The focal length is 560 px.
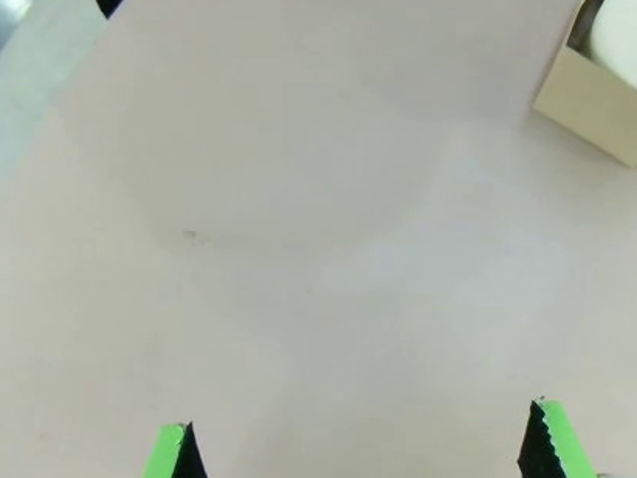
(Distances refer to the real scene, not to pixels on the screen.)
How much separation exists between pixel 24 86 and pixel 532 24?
1.585 metres

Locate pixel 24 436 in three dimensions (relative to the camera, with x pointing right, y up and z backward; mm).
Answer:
(-235, -151, -384)

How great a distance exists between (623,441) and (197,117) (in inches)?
14.89

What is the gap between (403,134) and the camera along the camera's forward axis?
37.8 cm

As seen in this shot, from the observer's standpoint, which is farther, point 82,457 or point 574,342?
point 82,457

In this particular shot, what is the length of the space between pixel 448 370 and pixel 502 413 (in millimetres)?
46

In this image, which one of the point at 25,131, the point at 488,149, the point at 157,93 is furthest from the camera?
the point at 25,131

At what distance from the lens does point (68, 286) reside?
1.305 ft

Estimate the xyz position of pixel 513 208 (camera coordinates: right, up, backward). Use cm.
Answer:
(12.9, 2.2, -35.9)

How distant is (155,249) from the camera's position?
391 mm

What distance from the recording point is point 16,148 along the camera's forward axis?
58.85 inches

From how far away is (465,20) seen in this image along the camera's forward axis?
38.6 centimetres

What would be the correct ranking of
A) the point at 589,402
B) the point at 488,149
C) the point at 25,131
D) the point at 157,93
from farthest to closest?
the point at 25,131
the point at 157,93
the point at 488,149
the point at 589,402

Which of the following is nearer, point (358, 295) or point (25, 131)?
point (358, 295)

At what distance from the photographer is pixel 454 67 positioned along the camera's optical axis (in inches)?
15.02

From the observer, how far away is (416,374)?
0.350 metres

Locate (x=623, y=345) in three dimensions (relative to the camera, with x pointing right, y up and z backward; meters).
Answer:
(0.204, -0.067, -0.332)

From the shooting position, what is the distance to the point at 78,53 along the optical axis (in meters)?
1.518

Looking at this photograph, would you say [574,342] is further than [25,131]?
No

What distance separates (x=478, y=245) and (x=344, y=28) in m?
0.186

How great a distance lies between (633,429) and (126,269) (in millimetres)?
373

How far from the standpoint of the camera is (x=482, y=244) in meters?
0.358

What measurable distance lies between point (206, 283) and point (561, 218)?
9.65 inches
